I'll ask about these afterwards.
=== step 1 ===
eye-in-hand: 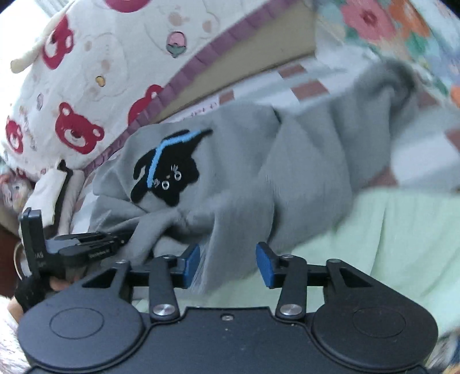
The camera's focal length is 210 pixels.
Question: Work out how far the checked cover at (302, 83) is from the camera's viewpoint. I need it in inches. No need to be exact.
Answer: 19 inches

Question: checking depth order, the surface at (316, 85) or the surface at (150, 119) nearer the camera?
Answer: the surface at (316, 85)

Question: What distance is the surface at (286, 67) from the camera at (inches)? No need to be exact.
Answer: 20 inches

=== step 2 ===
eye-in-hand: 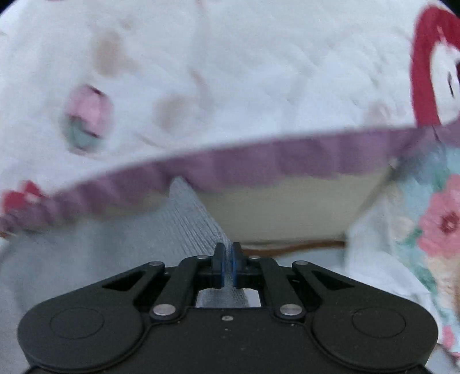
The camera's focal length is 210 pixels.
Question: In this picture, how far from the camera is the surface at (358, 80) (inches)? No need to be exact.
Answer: 6 inches

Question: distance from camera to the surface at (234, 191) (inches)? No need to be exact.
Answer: 10 inches

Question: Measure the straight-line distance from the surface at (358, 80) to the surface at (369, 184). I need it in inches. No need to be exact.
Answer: 6 inches

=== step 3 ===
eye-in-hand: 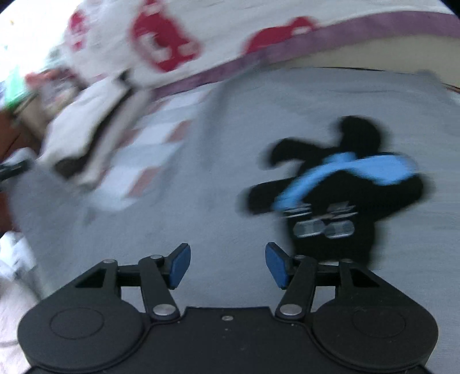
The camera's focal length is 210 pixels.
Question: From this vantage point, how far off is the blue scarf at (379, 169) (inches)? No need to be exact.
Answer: 7 inches

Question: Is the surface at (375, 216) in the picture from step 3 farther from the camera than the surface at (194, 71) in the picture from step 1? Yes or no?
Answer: no

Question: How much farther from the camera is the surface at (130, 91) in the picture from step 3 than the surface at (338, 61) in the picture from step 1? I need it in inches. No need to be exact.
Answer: 3 inches

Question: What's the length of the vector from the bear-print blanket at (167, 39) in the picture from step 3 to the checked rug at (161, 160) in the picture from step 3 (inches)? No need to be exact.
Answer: 15 inches

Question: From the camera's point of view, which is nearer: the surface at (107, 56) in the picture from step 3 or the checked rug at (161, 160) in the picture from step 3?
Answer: the checked rug at (161, 160) in the picture from step 3

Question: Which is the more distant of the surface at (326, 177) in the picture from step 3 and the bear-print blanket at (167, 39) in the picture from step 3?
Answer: the bear-print blanket at (167, 39) in the picture from step 3

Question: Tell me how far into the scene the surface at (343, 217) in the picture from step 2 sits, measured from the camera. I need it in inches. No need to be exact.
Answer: 11 inches

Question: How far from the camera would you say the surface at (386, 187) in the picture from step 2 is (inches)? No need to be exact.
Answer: 10 inches

